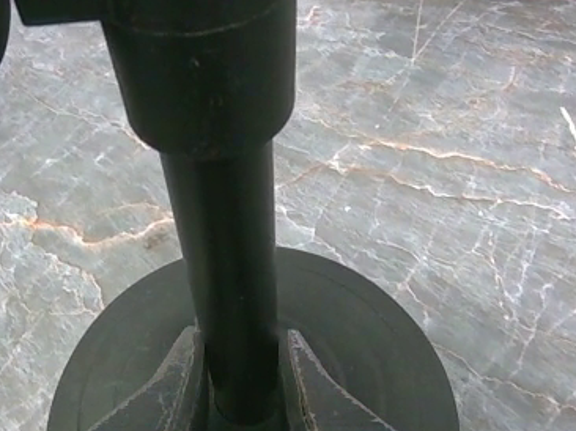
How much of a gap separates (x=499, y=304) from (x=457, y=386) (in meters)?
0.035

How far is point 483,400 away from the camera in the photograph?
19.2cm

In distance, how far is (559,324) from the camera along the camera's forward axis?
0.206 metres

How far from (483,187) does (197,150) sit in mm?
191

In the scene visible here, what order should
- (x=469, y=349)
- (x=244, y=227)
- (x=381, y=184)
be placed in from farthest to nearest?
(x=381, y=184) → (x=469, y=349) → (x=244, y=227)

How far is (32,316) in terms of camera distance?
0.236 metres

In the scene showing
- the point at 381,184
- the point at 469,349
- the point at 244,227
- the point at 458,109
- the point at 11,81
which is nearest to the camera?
the point at 244,227

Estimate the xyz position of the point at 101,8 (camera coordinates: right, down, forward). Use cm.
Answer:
(-2.1, -2.3, 6.8)

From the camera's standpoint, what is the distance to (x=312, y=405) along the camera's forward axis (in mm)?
95

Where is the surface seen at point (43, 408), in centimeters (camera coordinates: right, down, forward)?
(-8.7, 6.8, 20.9)

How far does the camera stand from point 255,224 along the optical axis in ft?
0.322

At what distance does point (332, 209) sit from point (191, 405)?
16.1cm

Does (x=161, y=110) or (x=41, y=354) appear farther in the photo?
(x=41, y=354)

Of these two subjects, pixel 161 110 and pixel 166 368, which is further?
pixel 166 368

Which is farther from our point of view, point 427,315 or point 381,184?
point 381,184

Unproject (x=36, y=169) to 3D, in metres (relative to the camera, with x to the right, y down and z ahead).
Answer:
(-0.123, -0.023, 0.296)

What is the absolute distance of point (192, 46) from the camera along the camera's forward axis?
0.231 feet

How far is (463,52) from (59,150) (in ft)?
0.671

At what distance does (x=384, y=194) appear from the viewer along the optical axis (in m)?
0.255

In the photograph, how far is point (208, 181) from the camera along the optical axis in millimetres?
88

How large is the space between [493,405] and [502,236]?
0.224 feet

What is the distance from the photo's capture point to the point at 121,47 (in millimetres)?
72
